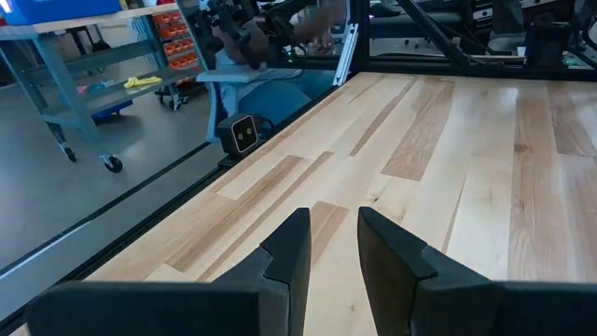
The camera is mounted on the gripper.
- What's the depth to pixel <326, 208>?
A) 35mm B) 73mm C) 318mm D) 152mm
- C
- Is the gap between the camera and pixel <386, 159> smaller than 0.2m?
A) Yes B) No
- B
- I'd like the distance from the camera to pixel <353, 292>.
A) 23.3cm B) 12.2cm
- A
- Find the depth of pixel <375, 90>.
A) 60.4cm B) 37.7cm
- A
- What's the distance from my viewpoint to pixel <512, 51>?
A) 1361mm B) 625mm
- B
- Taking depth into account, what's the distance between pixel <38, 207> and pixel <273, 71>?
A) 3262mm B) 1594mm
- B
